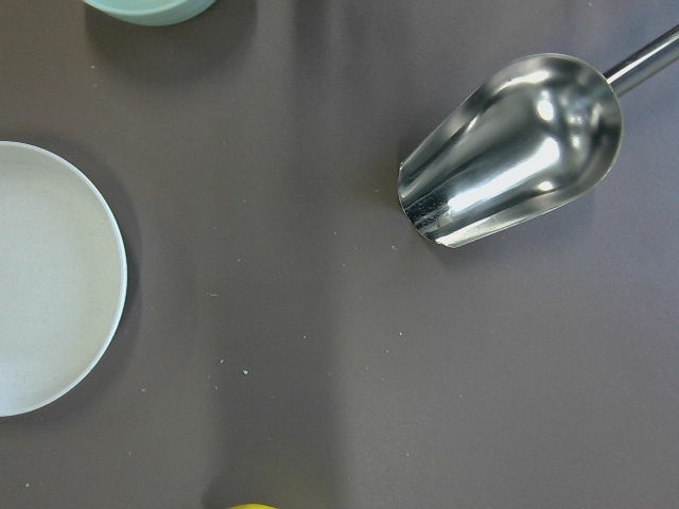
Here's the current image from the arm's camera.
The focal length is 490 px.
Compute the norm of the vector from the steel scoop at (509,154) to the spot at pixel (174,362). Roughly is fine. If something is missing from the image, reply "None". 28 centimeters
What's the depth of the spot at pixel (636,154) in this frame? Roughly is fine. 35 centimeters
